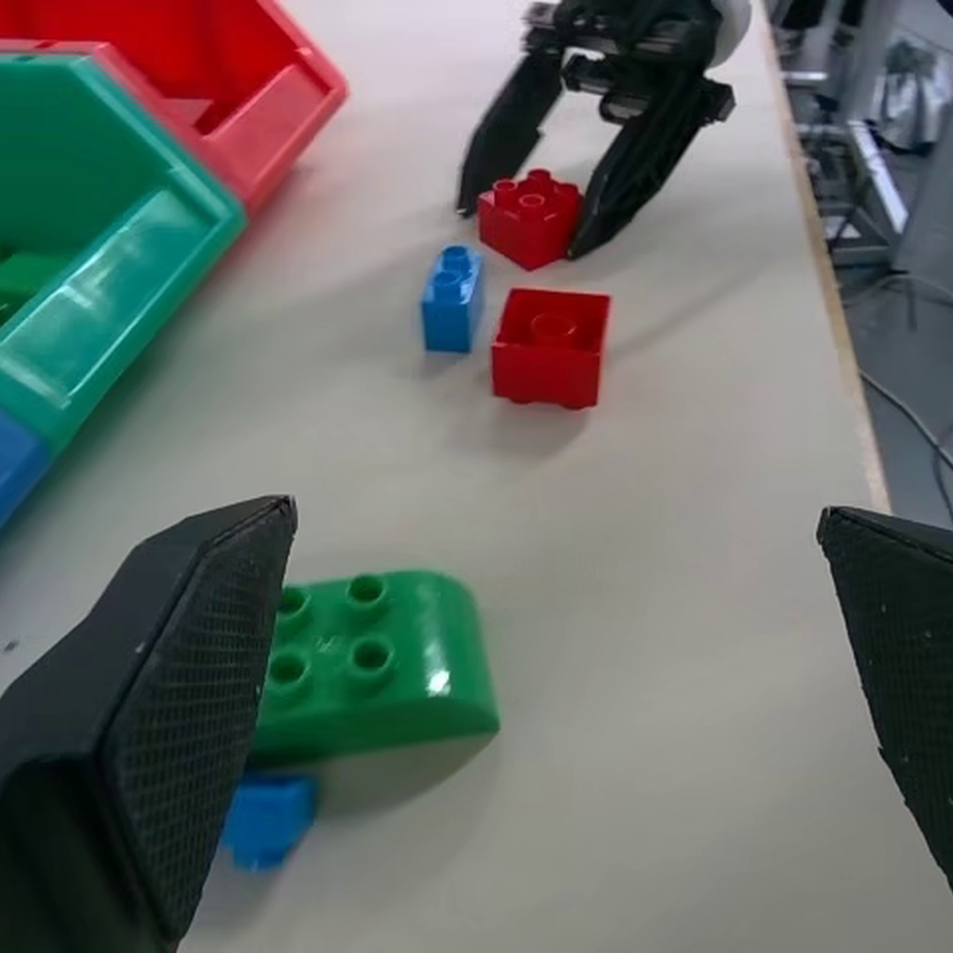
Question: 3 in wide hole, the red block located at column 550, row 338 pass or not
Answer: yes

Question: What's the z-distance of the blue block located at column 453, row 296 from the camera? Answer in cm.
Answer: around 24.5 cm

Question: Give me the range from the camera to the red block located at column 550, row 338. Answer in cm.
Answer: around 23.1 cm

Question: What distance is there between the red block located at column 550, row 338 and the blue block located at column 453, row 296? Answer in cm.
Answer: around 3.6 cm

